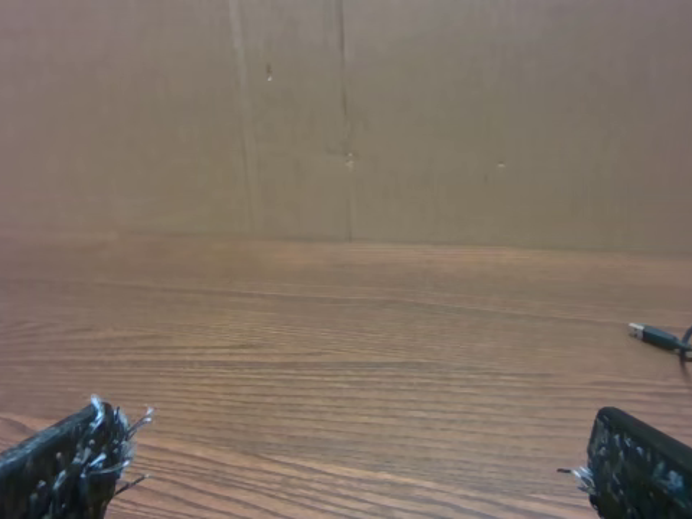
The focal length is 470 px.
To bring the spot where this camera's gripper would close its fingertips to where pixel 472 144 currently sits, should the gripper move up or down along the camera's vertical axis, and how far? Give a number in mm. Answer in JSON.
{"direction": "up", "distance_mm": 177}

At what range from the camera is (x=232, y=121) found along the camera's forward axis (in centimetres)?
64.4

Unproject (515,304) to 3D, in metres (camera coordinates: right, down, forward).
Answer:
(0.178, 0.048, 0.482)

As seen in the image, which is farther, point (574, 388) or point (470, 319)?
point (470, 319)

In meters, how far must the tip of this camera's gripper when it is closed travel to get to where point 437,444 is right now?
0.26

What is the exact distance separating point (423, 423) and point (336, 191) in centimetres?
37.8

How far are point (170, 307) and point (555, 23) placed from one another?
0.53 metres

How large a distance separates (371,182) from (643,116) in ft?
1.08

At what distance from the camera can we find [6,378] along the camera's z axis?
1.413ft

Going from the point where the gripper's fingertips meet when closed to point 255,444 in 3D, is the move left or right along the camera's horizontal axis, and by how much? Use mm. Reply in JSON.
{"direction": "left", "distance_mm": 68}

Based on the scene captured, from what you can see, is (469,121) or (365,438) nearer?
(365,438)

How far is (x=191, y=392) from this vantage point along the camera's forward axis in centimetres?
39.5

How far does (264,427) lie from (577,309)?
32.6cm

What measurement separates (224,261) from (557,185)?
17.27 inches

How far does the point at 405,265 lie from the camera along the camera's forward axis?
58.0 centimetres

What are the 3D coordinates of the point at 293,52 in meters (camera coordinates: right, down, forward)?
(-0.065, -0.259, 0.586)

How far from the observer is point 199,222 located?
2.386ft

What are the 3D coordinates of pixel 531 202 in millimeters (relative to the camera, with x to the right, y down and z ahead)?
(236, -72, 584)

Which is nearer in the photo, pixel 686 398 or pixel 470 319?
pixel 686 398

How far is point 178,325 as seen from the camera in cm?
49.4

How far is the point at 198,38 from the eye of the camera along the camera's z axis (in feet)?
2.00

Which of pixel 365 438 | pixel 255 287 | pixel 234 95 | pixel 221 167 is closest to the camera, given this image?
pixel 365 438

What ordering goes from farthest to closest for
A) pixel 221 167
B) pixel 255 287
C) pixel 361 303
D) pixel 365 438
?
1. pixel 221 167
2. pixel 255 287
3. pixel 361 303
4. pixel 365 438

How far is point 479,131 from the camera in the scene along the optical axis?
565mm

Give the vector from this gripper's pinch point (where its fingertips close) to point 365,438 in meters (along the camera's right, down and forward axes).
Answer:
(0.011, 0.095, 0.241)

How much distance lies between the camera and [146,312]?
52.4cm

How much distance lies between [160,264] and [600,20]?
0.60 meters
